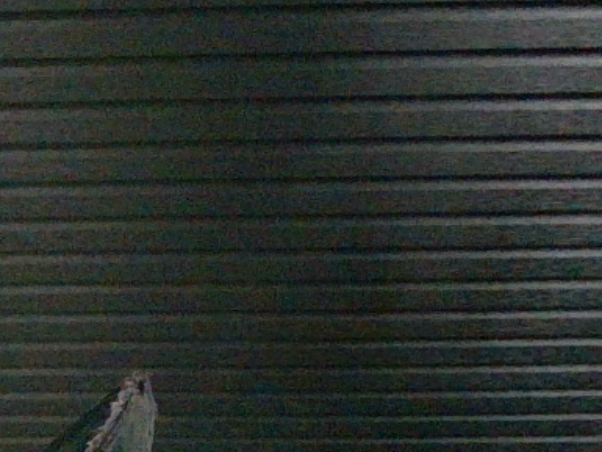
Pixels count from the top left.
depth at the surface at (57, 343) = 40.9 cm
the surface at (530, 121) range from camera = 31.4 cm
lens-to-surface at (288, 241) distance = 35.5 cm
